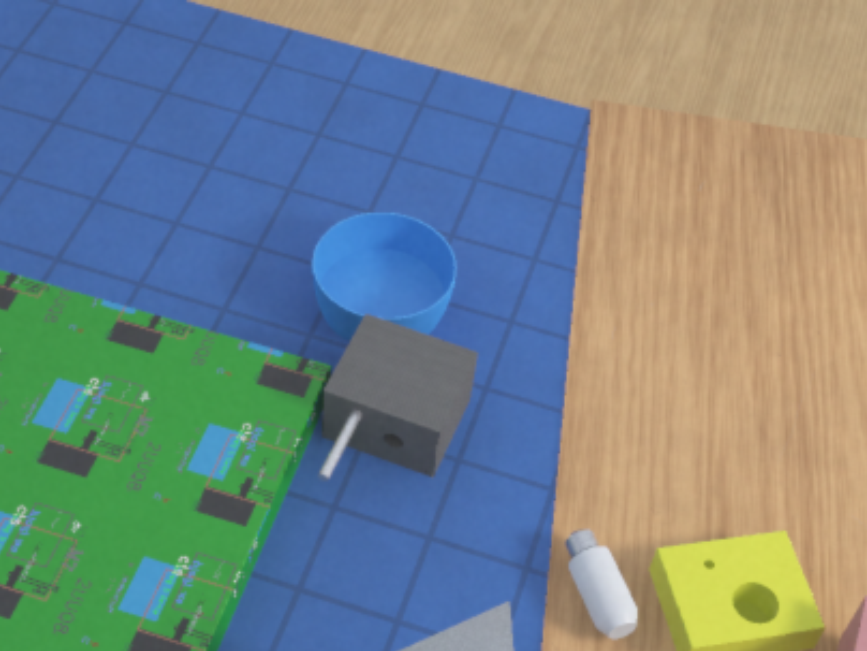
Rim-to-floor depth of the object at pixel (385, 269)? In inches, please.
1
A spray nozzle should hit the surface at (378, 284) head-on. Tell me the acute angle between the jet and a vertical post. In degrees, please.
0
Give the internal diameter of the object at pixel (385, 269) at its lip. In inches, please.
3
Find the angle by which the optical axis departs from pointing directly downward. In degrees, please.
41
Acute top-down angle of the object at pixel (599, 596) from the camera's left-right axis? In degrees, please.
71
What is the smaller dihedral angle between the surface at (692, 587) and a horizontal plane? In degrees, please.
0
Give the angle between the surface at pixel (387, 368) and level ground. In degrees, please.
0
